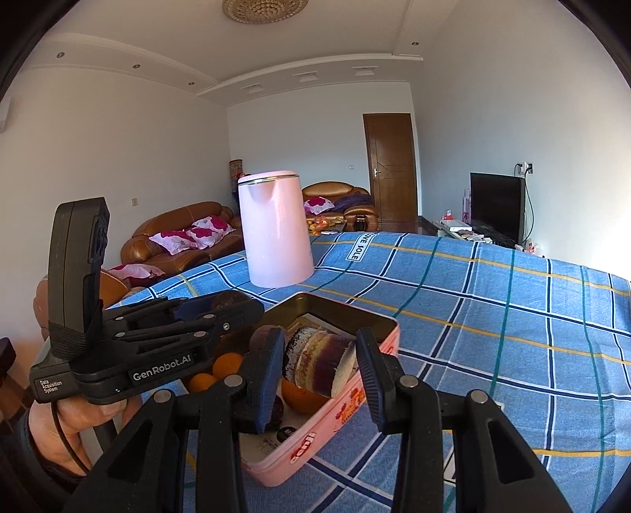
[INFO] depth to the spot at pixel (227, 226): 296.4 centimetres
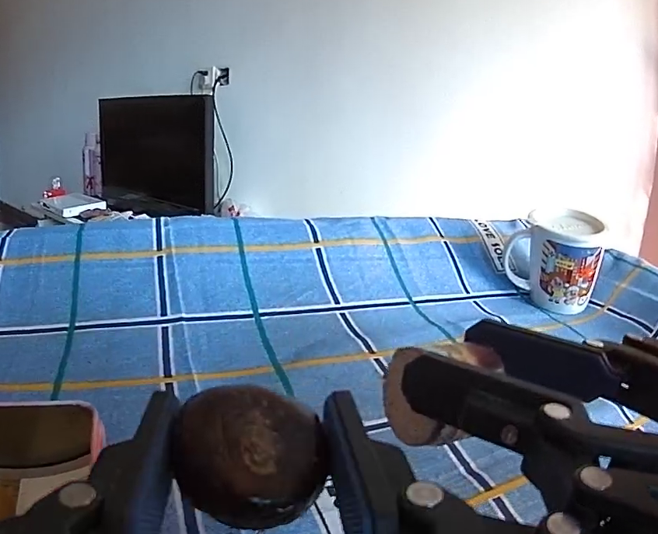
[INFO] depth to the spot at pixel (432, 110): 128.3 centimetres
